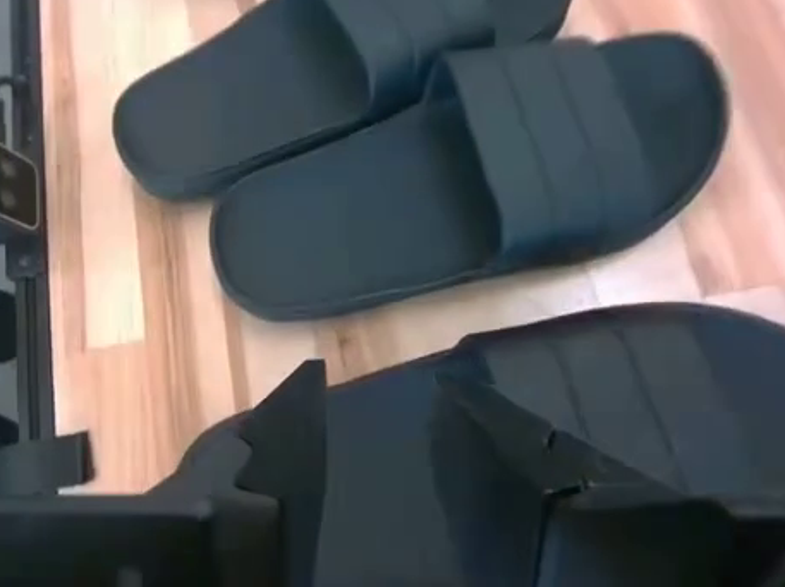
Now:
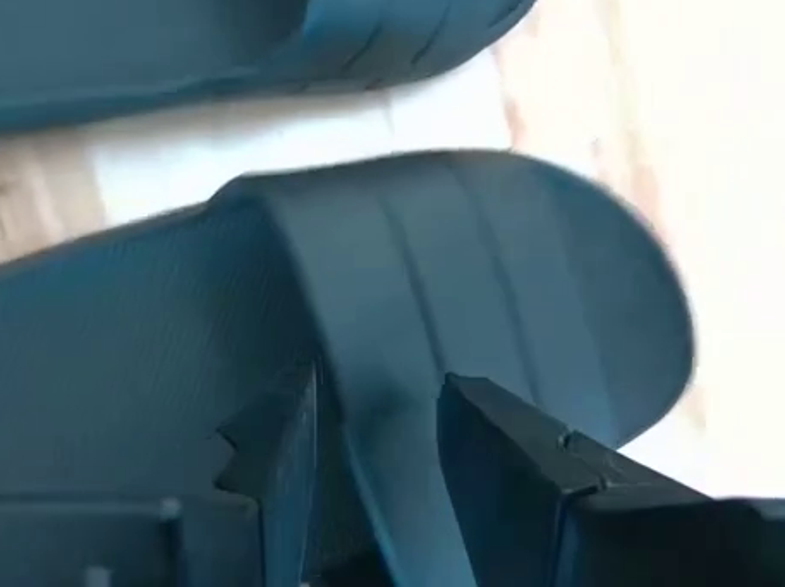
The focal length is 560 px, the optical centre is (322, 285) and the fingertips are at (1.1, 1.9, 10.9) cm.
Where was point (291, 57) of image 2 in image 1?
[500, 262]
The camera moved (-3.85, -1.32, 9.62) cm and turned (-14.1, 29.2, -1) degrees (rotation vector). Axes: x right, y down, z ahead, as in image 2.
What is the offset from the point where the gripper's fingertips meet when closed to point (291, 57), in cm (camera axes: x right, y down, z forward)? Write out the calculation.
Same point in image 1: (500, 262)
Lens distortion: small
Corrected for the turn = (500, 262) rotated by (14.1, -29.2, 1) degrees = (209, 120)
Disparity in x = 209 − 291 = -82 px
Pixels from centre = 209 − 322 = -113 px
Depth = (focal length × move right − pixels from centre × move ahead) / disparity = (560 × (-3.85) − (-113) × 9.62) / (-82) = (-2156 − (-1087.06)) / (-82) = -1068.94 / (-82) = 13.0 cm
Right of the camera = (x − centre x) × depth / focal length = (291 − 322) × 13.0 / 560 = -0.7 cm
Down from the camera = (y − centre y) × depth / focal length = (57 − 285) × 13.0 / 560 = -5.3 cm
From the fingertips = (right, down, depth) − fingertips = (-0.7, -5.3, 13.0) − (1.1, 1.9, 10.9) = (-1.8, -7.2, 2.1) cm
Between the fingers? no
